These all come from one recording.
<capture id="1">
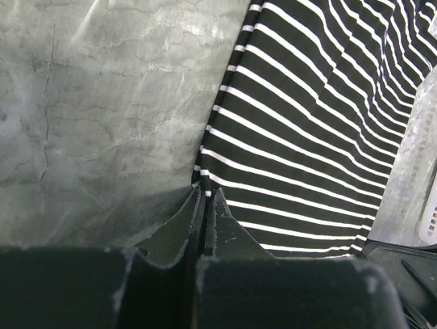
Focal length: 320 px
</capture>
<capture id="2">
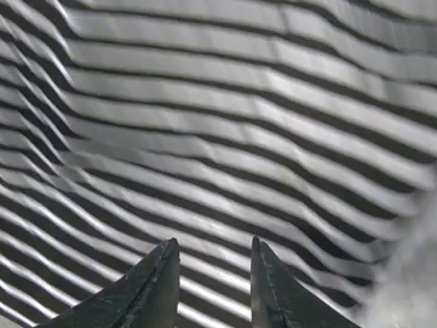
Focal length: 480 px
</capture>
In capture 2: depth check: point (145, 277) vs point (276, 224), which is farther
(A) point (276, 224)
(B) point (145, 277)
A
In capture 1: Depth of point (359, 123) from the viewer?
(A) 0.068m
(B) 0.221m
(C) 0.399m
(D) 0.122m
B
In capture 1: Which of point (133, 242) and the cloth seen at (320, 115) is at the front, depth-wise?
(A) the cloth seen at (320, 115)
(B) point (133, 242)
B
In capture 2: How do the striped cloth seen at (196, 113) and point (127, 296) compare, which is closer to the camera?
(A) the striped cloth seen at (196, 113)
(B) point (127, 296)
B
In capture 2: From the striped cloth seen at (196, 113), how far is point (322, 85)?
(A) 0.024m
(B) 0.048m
B
